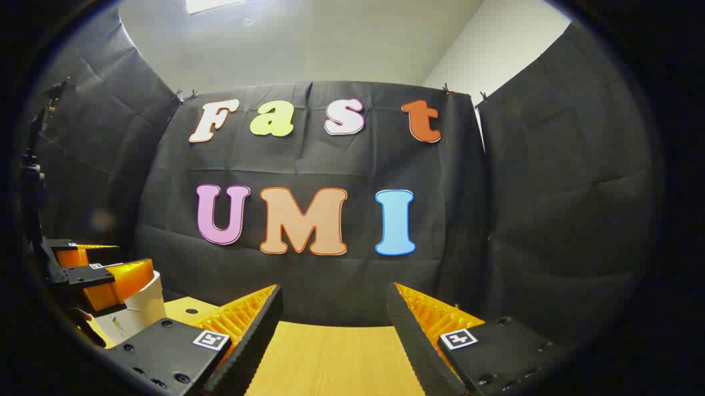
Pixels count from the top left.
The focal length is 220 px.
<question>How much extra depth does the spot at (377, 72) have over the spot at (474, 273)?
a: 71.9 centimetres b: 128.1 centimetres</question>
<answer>b</answer>
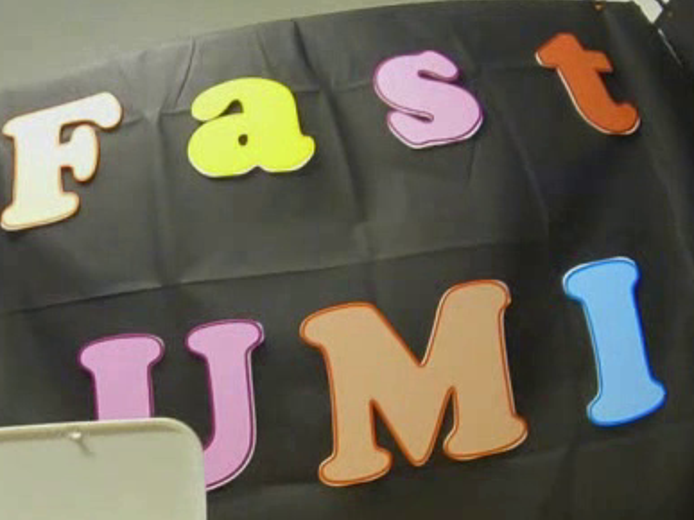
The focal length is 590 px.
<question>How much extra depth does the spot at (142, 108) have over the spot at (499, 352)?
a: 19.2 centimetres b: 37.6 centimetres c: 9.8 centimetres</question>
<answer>a</answer>
